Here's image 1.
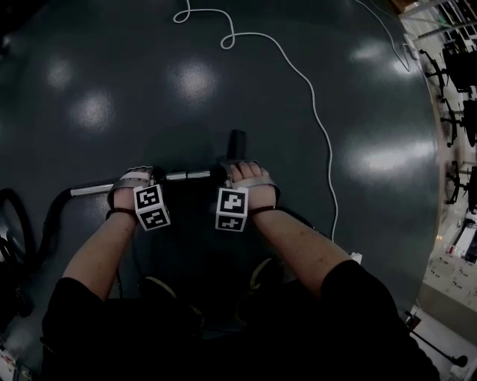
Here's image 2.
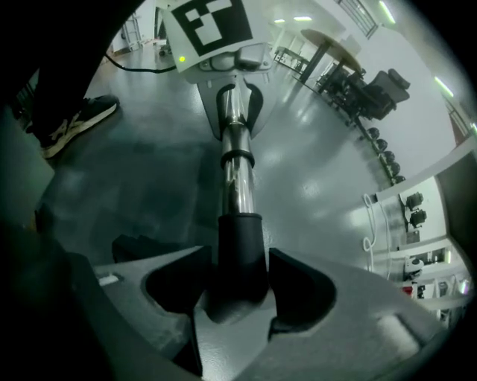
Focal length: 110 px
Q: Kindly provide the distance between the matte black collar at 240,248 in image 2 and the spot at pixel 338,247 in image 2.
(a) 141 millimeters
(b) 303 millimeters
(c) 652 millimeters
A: b
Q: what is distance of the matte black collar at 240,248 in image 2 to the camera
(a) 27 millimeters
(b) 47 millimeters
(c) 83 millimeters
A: c
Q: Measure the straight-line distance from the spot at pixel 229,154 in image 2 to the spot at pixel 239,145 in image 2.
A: 17 millimeters
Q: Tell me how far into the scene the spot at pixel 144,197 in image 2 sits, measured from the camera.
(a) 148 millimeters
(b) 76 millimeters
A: a
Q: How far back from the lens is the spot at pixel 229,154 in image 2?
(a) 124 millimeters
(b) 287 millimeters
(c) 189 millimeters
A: a
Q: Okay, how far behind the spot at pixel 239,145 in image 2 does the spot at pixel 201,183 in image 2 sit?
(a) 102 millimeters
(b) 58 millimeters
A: b
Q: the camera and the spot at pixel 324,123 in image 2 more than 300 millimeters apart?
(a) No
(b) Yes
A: b
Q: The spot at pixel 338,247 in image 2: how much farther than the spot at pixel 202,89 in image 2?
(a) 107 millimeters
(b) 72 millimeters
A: a
